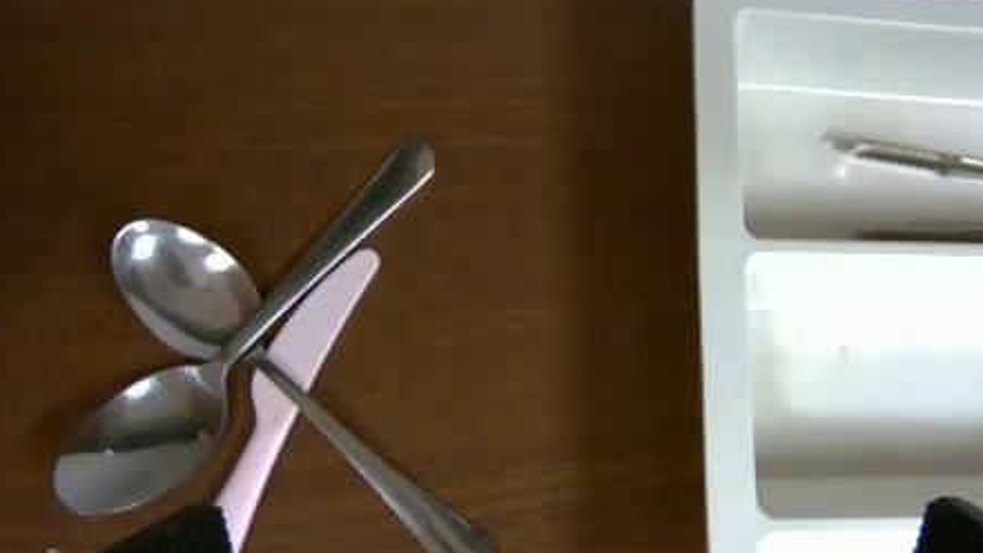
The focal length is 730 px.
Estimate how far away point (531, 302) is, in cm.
30.9
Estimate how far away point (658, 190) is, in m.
0.33
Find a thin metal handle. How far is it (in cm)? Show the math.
Position in the image: (406, 170)
Edge pixels: (219, 356), (429, 147)
Apparent span = √((429 − 219)² + (356 − 147)²) = 296 px
Physical span ≈ 12.1 cm
Depth = focal length × physical span / apparent span = 730 × 12.1 / 296 = 29.8 cm
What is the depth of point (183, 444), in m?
0.27
